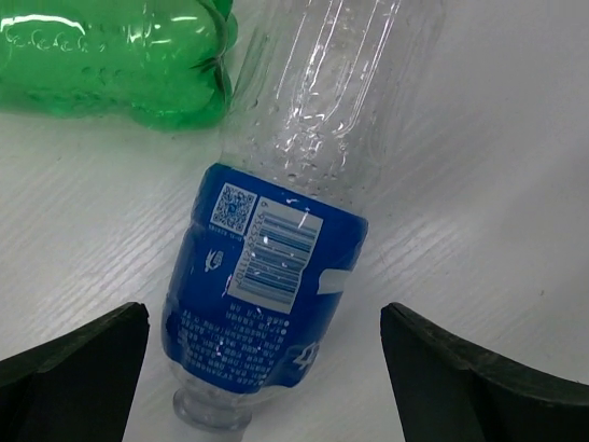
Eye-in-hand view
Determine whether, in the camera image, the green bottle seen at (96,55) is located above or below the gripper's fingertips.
above
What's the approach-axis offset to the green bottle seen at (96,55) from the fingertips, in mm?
61 mm
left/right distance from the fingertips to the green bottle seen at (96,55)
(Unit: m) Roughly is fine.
0.06 m left
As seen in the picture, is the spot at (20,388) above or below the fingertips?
below
